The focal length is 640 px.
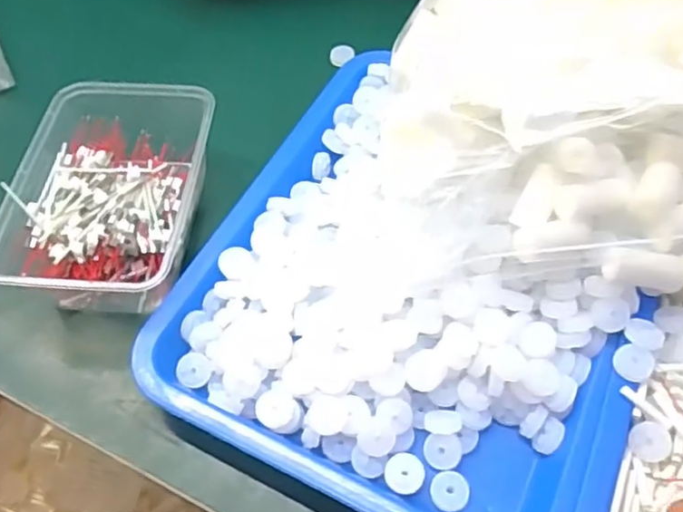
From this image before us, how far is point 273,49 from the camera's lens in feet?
2.201

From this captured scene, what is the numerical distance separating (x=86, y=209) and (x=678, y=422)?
0.376 metres

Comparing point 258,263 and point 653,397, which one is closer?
point 653,397

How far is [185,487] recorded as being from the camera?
14.43 inches

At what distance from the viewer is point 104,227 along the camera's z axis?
0.417 m

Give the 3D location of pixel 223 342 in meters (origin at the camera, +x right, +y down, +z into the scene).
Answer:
(-0.070, 0.051, 0.381)

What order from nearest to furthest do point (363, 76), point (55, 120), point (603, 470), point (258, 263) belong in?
1. point (603, 470)
2. point (258, 263)
3. point (55, 120)
4. point (363, 76)

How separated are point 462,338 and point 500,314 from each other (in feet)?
0.088

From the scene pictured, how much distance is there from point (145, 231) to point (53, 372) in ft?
0.360

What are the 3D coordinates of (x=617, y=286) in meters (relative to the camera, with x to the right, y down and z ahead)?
(0.157, 0.018, 0.367)

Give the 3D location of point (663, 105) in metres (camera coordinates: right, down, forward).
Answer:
(0.178, -0.083, 0.356)

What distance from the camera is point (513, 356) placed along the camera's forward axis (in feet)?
1.197

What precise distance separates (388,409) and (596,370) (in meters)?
0.120

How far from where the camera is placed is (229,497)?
362mm

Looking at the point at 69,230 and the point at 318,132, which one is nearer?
the point at 69,230

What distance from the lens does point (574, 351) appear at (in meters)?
0.376

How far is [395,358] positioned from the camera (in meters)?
0.370

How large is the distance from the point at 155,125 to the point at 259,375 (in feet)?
0.716

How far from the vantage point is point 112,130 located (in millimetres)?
472

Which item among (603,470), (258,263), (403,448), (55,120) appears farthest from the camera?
(55,120)

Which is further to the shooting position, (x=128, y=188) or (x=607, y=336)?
(x=128, y=188)

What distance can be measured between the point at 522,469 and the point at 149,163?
318 mm

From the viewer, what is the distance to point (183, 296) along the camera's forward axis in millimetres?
401
